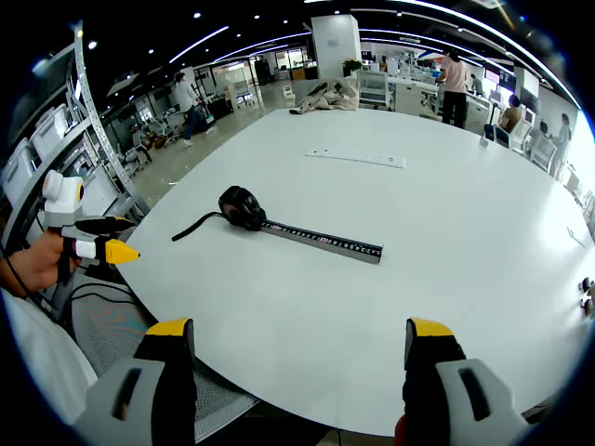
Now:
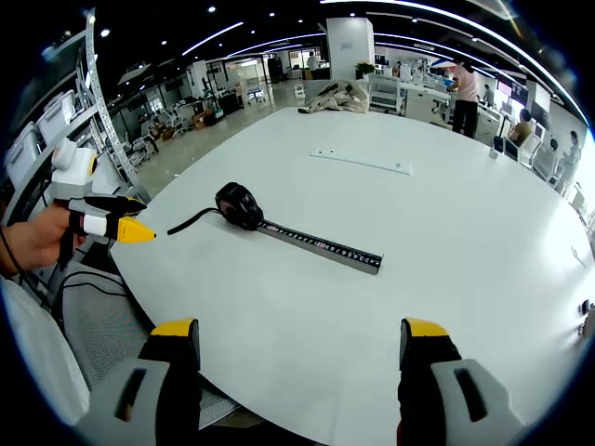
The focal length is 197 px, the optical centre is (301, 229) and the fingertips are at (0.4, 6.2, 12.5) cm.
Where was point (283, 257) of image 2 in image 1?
[286, 255]
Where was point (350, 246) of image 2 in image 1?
[351, 239]
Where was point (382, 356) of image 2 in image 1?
[387, 344]
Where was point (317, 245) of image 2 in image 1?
[320, 240]
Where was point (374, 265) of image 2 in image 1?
[375, 255]
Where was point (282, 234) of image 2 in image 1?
[285, 232]
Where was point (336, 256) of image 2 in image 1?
[338, 249]
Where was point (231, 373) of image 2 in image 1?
[237, 368]
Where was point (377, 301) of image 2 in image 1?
[380, 290]
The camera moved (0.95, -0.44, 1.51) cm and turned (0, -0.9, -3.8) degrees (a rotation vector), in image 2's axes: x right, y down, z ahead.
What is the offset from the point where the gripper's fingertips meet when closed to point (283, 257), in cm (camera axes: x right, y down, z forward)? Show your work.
Match in image 1: (286, 255)
Lens distortion: small
Corrected for the turn = (286, 255) rotated by (0, 0.9, 3.8) degrees = (287, 254)
Disparity in x = 287 - 283 = 4 px, too small to triangulate
Depth by eye: about 32.7 cm
Right of the camera: about -3.0 cm
Down from the camera: about 4.8 cm
Offset = (right, down, depth) - fingertips = (-3.0, 4.8, 32.7) - (0.4, 6.2, 12.5) = (-3.4, -1.4, 20.2) cm
Would closing now pinch that exact spot? no
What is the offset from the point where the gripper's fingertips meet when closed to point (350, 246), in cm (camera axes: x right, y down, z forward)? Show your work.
Match in image 1: (351, 239)
Lens distortion: small
Corrected for the turn = (351, 239) rotated by (0, 0.9, 3.8) degrees = (354, 242)
Disparity in x = 354 - 350 = 4 px, too small to triangulate
Depth by eye: about 32.6 cm
Right of the camera: about 8.3 cm
Down from the camera: about 2.9 cm
Offset = (right, down, depth) - fingertips = (8.3, 2.9, 32.6) - (0.4, 6.2, 12.5) = (7.9, -3.3, 20.1) cm
Would closing now pinch that exact spot? no
